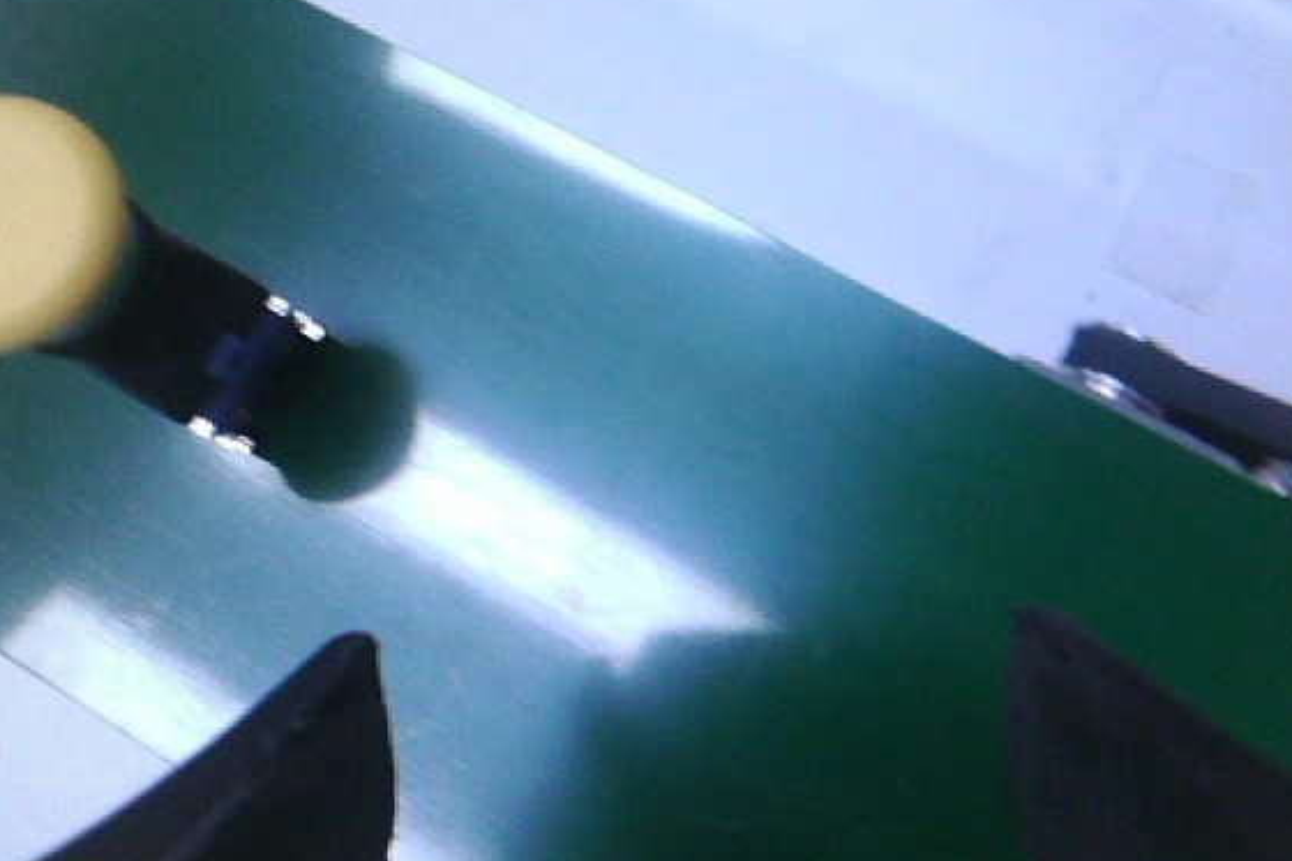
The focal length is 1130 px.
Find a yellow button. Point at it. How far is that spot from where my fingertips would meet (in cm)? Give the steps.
Where the fingertips would meet: pixel (715, 712), depth ≈ 11.7 cm
Yellow button: pixel (40, 190), depth ≈ 15.2 cm
Ahead = object depth − fingertip depth = 15.2 − 11.7 = 3.5 cm
Right of the fingertips ≈ -8.8 cm
Down from the fingertips ≈ -6.0 cm
Distance = √(ahead² + right² + down²) = √(3.5² + (-8.8)² + (-6.0)²) = 11.2 cm
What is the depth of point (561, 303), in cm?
23.2
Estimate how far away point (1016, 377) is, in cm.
22.4
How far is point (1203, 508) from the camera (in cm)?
21.7
